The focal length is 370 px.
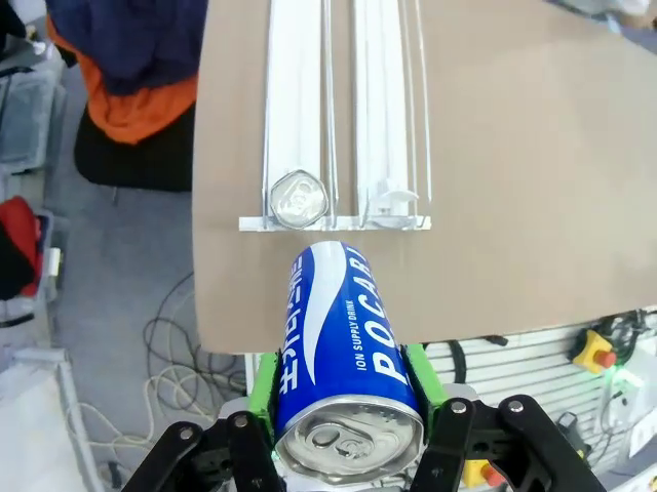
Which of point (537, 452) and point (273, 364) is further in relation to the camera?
point (273, 364)

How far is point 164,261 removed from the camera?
1.295 m

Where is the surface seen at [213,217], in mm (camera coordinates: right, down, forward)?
(-154, -60, 446)

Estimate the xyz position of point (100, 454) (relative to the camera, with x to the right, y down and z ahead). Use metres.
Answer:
(-1.068, 0.858, 1.287)

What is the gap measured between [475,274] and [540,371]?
0.380 m

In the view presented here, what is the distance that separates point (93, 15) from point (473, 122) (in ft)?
2.799

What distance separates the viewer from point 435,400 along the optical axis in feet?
0.361

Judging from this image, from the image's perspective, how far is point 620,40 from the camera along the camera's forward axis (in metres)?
0.528

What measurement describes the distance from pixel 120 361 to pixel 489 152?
1462mm

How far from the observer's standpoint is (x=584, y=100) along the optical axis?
51.8 cm

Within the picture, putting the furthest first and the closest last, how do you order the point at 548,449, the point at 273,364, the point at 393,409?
the point at 273,364 → the point at 393,409 → the point at 548,449

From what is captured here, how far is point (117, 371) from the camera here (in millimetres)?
1292

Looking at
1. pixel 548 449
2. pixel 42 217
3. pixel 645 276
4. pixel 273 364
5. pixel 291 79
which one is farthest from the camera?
pixel 42 217

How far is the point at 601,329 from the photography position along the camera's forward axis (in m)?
0.697

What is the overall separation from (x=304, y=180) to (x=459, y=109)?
0.989ft

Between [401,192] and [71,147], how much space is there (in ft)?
4.786

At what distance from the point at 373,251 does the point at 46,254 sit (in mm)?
1274

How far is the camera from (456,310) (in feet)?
1.664

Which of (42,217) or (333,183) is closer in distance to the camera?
(333,183)

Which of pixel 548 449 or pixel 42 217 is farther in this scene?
pixel 42 217

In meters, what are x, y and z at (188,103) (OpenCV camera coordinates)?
(-0.383, -0.421, 0.848)

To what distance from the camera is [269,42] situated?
0.433 m

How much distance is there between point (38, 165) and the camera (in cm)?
104.6
